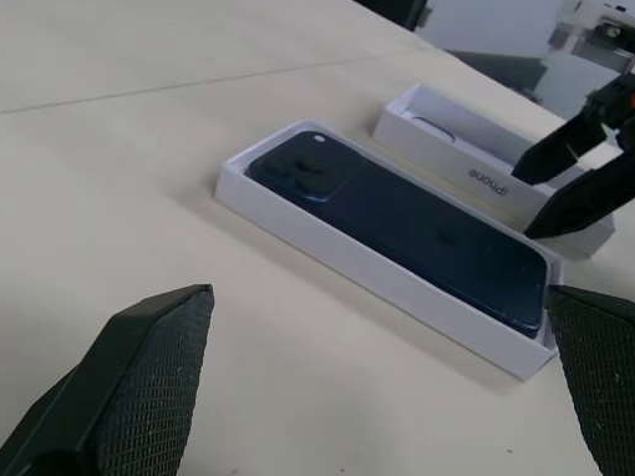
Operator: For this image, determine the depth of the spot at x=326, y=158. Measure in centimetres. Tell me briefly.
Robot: It's about 27 cm away.
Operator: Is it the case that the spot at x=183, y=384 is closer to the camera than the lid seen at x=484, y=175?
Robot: yep
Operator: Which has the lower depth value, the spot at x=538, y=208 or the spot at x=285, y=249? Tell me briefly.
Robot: The spot at x=285, y=249 is closer to the camera.
